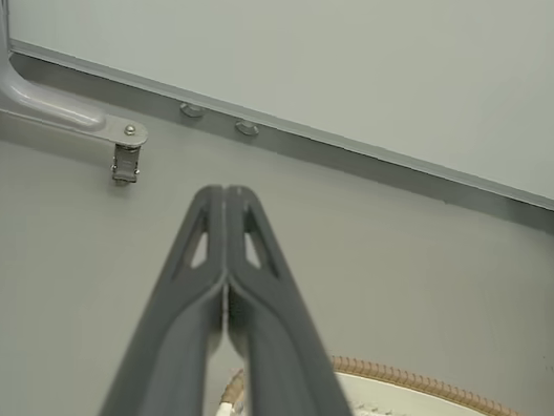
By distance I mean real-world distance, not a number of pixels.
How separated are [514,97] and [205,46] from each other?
42.0cm

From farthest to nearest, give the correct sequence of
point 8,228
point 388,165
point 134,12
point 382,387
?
1. point 388,165
2. point 134,12
3. point 8,228
4. point 382,387

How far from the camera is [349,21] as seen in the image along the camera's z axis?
25.22 inches

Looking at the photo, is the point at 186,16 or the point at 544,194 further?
the point at 544,194

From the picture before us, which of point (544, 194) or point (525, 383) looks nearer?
point (525, 383)

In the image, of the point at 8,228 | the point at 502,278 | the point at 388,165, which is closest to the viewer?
the point at 8,228

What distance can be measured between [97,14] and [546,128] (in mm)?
635

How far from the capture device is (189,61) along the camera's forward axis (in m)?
0.68

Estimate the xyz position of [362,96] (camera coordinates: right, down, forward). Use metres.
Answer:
(0.118, -0.156, 0.718)

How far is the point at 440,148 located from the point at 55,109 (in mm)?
543

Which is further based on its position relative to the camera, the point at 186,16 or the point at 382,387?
the point at 186,16

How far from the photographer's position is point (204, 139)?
790 millimetres

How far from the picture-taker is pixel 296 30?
25.57 inches

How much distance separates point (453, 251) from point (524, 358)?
0.563ft

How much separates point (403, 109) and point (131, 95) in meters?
0.42

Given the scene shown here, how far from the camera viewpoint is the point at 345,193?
81.9 centimetres

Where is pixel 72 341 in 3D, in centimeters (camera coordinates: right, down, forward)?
(-21.0, 13.9, 51.5)

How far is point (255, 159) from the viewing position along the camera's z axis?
31.51 inches

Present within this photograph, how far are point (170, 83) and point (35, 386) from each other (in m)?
0.43

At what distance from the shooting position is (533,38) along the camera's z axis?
0.65 m

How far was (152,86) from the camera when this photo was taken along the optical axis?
71.6 cm

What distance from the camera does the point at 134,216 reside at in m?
0.65

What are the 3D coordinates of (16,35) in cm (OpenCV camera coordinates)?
(-36.0, -24.1, 65.7)
